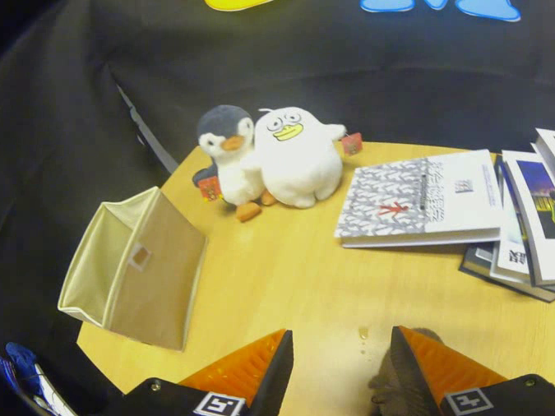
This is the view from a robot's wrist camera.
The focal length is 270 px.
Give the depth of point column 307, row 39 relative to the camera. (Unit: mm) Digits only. 523
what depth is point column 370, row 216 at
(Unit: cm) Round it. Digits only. 38
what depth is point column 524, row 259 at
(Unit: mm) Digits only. 213
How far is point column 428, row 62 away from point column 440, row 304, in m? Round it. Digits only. 0.55
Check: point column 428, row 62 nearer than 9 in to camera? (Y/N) N
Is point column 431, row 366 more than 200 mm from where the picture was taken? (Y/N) N
